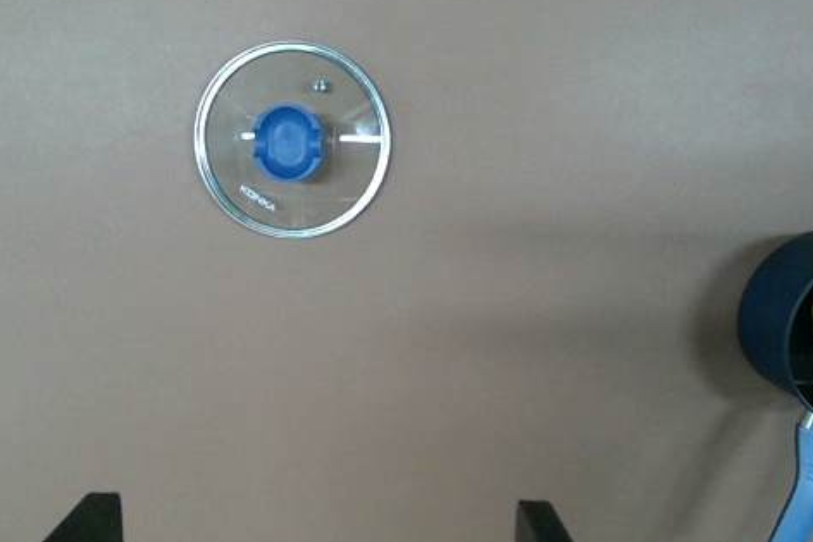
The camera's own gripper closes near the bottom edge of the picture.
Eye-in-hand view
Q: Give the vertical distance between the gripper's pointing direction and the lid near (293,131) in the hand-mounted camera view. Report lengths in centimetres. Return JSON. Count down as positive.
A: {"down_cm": -15.3}
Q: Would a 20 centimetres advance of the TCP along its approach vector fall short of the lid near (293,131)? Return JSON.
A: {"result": true}
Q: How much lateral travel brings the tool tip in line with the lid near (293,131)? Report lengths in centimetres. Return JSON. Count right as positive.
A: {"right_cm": -4.5}
